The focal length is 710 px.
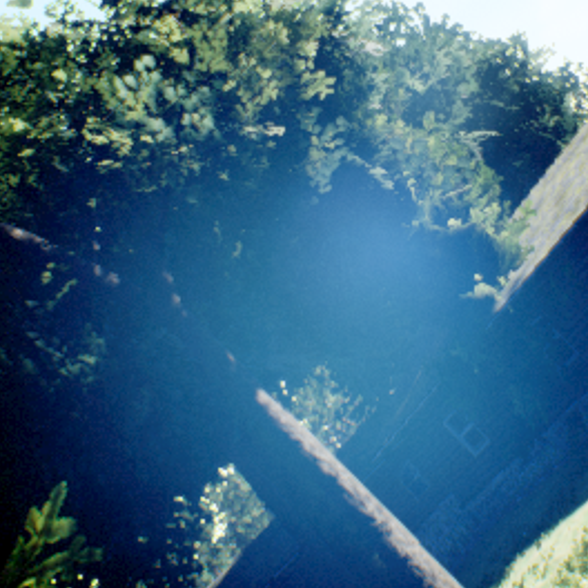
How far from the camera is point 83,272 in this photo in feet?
55.5

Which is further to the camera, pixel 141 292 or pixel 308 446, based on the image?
pixel 141 292

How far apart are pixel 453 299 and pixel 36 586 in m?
13.3

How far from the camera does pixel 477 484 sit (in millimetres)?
25327

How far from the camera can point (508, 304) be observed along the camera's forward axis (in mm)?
20183

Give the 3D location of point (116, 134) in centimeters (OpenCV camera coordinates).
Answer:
(-377, -356, 1597)

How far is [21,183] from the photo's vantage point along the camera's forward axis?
78.2ft

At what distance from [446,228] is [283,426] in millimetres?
9939

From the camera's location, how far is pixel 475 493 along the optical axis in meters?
25.6

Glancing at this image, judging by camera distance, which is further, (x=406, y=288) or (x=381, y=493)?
(x=381, y=493)

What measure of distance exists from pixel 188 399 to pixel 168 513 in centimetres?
416

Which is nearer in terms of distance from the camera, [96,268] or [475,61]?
[96,268]

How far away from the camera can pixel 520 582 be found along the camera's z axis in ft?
53.6

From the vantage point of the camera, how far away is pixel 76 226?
24402 mm

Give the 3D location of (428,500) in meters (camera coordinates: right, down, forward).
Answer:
(6.80, 9.68, 36.62)

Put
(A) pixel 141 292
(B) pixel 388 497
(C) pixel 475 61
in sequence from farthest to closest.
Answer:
(B) pixel 388 497 > (C) pixel 475 61 > (A) pixel 141 292

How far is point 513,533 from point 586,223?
29.7 ft

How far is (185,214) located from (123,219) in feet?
4.99

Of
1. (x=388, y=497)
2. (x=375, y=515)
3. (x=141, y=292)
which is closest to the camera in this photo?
(x=375, y=515)

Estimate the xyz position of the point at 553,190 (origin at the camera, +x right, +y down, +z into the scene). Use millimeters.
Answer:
(8295, -3264, 21621)

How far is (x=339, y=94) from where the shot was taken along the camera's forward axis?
23.4 metres

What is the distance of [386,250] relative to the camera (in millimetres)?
22879

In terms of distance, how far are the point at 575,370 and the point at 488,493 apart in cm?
641
